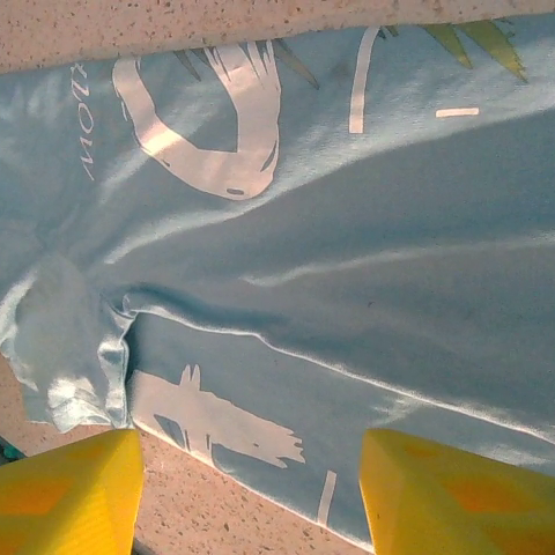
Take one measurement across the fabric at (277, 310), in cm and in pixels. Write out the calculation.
True size ≈ 20.9 cm
Edges: (251, 42), (298, 511)
Apparent size = √((298 - 251)² + (511 - 42)²) = 471 px
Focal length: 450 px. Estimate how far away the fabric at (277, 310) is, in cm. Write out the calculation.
Distance = focal length × true size / apparent size = 450 × 20.9 / 471 = 20.0 cm
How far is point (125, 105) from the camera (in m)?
0.223
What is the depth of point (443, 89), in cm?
13.9
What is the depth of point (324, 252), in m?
0.188
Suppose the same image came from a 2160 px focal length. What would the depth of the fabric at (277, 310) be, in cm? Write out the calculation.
Distance = focal length × true size / apparent size = 2160 × 20.9 / 471 = 95.8 cm
